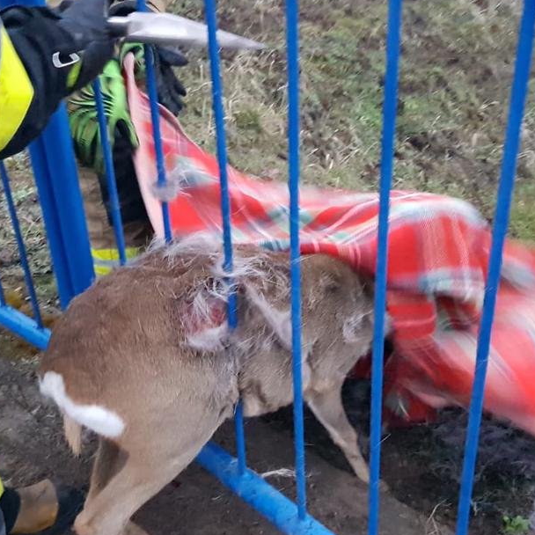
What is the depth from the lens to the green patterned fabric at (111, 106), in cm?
276.4
